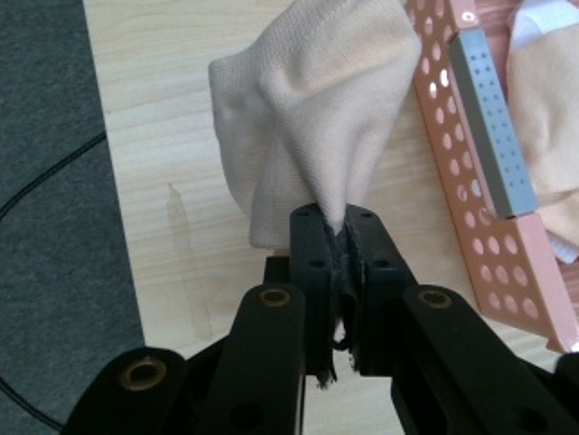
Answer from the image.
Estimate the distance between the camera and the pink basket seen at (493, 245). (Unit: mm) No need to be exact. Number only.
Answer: 197
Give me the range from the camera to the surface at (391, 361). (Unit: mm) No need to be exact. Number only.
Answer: 81
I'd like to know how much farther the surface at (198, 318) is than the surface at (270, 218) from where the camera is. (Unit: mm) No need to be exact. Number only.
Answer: 83
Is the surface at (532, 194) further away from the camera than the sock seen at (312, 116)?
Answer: yep
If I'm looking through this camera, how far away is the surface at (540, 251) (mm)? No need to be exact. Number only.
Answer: 149
